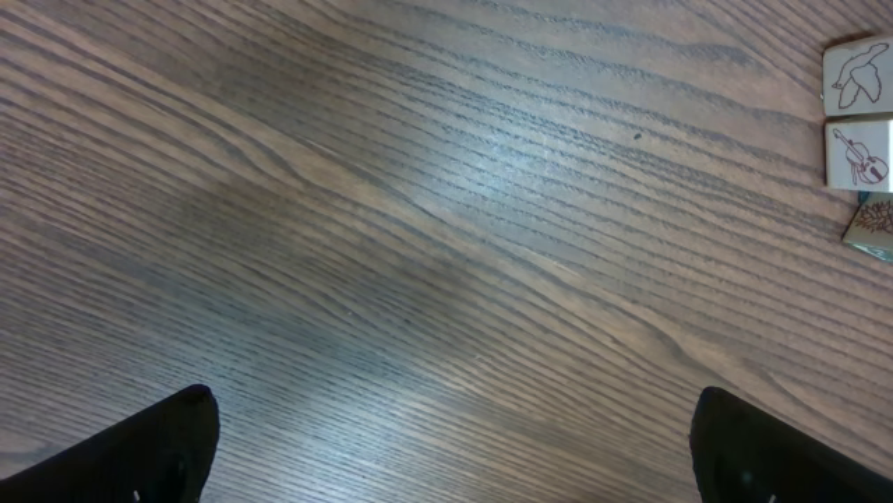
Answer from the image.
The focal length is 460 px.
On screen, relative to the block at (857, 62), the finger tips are lower.
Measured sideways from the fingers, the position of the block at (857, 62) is 17.0 cm to the right.
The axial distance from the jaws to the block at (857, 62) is 13.2 cm.
